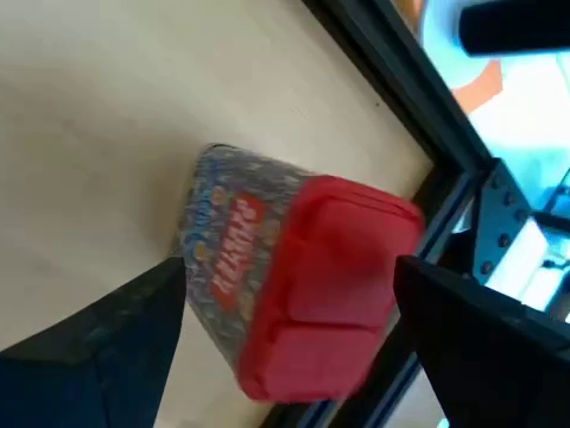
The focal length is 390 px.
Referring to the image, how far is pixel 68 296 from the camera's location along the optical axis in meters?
0.148

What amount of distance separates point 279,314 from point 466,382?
0.042m

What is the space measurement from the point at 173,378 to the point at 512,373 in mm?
156

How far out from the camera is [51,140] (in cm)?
13.1

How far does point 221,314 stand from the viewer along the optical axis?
11.5 cm

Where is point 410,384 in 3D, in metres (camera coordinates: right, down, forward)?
(0.080, 0.109, 0.254)

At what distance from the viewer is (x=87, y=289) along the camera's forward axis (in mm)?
151

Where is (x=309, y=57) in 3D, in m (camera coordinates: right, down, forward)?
(0.011, -0.071, 0.177)

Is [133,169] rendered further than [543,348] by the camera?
Yes

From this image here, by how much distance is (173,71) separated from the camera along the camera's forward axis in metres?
0.147

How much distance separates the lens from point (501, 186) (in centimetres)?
24.4

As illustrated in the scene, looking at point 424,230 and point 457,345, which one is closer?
point 457,345

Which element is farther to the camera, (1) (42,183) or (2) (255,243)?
(1) (42,183)

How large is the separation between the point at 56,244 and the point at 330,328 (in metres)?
0.107

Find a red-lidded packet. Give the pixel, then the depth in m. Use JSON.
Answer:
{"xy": [293, 279], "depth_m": 0.096}

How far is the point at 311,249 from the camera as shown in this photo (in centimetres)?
9.7

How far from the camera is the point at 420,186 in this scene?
9.30 inches

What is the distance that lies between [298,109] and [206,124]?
46 millimetres
